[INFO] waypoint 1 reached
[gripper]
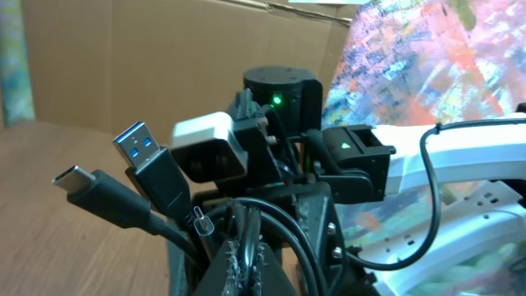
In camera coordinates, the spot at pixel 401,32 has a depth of 32.1 inches.
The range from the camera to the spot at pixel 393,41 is 32.5 inches.
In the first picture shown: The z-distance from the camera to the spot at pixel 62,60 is 30.5 inches.
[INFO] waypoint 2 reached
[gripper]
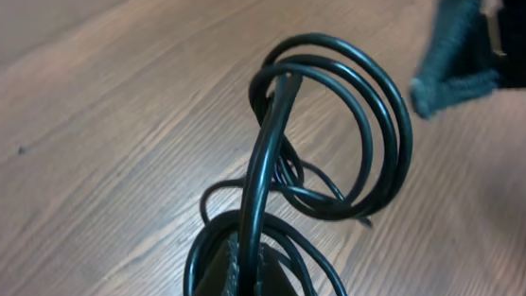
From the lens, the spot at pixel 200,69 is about 18.7 inches away.
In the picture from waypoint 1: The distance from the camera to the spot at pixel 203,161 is 7.7 inches.
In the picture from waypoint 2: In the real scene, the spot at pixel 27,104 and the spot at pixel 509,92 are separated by 28.6 inches, point to point.
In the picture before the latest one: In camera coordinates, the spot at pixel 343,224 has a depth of 44.2 inches.
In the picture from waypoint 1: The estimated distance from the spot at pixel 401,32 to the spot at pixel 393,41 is 1.1 inches.
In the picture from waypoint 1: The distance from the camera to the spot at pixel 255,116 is 8.0 inches.
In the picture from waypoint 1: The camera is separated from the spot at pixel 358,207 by 43.1 inches.
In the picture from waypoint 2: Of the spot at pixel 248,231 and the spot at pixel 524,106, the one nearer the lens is the spot at pixel 248,231.
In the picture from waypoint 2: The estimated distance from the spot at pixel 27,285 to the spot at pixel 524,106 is 27.7 inches.
